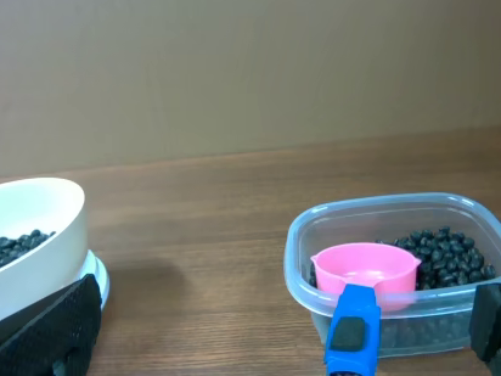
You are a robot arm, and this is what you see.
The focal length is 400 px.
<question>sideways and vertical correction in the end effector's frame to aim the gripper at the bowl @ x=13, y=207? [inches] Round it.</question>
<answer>Left by 11in, then down by 5in</answer>
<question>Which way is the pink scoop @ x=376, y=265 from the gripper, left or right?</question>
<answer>Right</answer>
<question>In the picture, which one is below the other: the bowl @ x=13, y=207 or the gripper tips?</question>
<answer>The gripper tips</answer>
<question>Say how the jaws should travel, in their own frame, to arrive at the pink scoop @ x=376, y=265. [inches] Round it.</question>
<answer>Right by 3in, then down by 5in, then forward by 7in</answer>
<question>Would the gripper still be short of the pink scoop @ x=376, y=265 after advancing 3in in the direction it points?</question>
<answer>Yep</answer>
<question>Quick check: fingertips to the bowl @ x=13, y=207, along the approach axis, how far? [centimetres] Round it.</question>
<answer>26cm</answer>
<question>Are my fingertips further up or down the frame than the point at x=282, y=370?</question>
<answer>Up</answer>
